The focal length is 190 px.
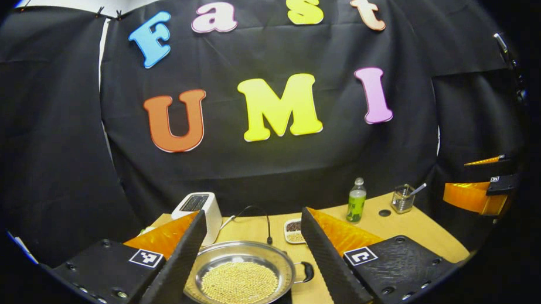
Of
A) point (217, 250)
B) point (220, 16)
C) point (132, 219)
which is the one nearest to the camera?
point (217, 250)

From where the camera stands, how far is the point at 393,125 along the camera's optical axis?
2.504 ft

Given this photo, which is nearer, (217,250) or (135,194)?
(217,250)

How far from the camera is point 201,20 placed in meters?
0.636

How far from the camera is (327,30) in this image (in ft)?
2.255

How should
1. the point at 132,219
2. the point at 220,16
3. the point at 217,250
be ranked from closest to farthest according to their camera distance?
the point at 217,250 → the point at 220,16 → the point at 132,219

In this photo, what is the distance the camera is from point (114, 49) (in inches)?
23.94

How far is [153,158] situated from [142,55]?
59.1 centimetres

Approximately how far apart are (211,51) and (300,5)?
0.529 m

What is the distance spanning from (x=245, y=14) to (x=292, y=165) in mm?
829

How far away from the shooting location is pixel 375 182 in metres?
0.838

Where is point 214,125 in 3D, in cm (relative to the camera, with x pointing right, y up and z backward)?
(-23.4, 12.5, -74.6)

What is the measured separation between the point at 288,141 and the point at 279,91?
0.797 ft

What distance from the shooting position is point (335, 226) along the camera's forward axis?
114 millimetres

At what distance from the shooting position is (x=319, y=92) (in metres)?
0.746

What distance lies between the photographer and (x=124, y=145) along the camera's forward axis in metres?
0.697

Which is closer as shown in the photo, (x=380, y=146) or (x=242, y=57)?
(x=242, y=57)

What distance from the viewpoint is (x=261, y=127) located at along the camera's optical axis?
76.3cm

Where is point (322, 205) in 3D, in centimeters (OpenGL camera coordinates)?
(25.0, -29.6, -85.3)

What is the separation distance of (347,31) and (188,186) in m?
1.135

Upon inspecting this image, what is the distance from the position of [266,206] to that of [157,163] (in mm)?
550

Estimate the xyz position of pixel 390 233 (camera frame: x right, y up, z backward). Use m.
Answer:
(0.412, -0.329, -0.492)
